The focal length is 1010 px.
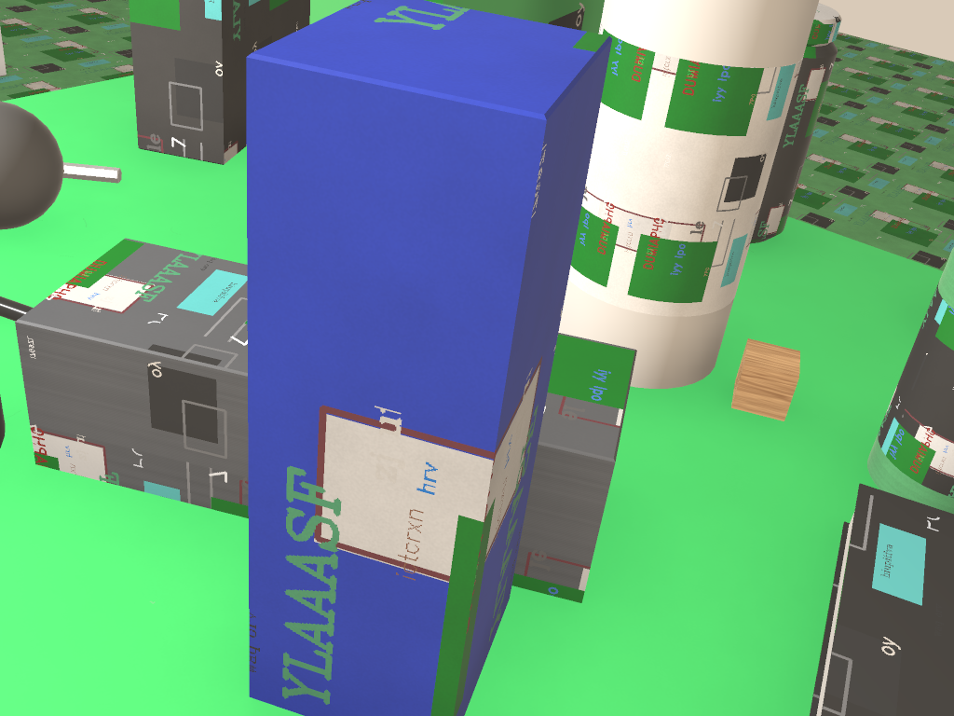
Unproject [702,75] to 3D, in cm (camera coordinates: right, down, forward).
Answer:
(9.0, -11.3, 40.5)

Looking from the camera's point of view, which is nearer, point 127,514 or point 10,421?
point 127,514

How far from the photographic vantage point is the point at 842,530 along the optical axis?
1.339 ft

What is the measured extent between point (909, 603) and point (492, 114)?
24.7 cm

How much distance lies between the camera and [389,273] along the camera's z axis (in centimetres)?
22.0

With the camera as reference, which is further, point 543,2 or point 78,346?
point 543,2

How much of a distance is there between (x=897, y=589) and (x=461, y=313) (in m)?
0.219

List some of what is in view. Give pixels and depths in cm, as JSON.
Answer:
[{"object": "cube", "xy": [766, 379], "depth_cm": 46.5}]

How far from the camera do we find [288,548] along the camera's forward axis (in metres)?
0.271

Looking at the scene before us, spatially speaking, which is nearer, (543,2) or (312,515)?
(312,515)

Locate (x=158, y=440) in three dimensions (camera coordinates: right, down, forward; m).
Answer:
(-0.115, 0.030, 0.365)

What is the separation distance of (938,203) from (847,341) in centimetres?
253.0

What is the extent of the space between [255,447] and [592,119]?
0.389 ft

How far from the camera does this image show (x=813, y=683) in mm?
339

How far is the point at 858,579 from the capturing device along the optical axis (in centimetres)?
35.4

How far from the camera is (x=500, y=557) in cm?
29.9

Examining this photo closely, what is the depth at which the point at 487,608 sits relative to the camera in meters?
0.299

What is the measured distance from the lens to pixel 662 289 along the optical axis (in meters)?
0.455
